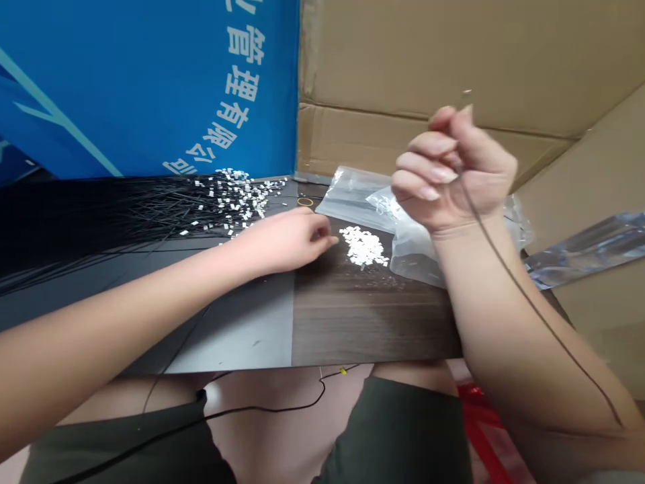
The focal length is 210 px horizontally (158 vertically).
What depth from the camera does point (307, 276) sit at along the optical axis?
0.30 metres

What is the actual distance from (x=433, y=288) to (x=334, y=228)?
196 mm

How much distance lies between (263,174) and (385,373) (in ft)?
1.83

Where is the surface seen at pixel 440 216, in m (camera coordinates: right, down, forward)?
(0.113, -0.033, 0.205)

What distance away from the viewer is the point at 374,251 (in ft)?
1.12

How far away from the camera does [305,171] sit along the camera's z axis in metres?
0.46

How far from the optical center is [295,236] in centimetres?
21.6

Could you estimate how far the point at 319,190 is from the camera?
0.48 metres

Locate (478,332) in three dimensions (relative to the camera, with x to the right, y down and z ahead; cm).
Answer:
(15.3, 11.6, 20.7)

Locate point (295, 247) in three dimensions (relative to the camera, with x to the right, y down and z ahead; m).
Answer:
(-0.027, 0.007, 0.214)

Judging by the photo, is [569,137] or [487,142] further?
[569,137]

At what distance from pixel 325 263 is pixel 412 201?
0.17m

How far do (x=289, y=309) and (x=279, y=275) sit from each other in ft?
0.20

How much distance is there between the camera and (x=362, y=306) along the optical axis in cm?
26.6

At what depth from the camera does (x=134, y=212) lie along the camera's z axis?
12.77 inches

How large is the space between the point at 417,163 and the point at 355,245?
0.20 m

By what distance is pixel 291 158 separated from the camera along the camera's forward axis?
17.82 inches

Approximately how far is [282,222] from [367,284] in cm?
16.7

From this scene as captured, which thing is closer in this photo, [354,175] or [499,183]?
[499,183]

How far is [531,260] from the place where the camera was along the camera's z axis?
12.12 inches
